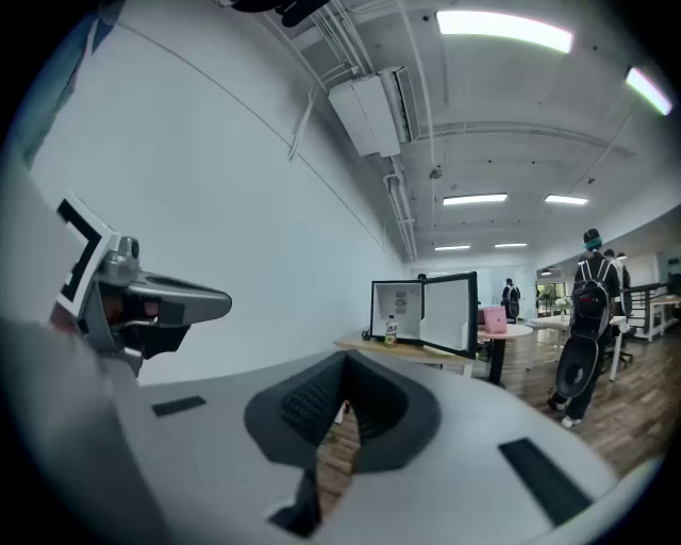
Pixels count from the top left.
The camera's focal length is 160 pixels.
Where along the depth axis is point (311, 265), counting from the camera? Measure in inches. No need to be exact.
50
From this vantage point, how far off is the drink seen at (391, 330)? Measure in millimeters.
1063
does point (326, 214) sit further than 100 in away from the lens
No.
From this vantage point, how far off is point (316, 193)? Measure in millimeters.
1362
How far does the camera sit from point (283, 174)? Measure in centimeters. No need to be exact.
100
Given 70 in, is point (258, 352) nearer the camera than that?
Yes.
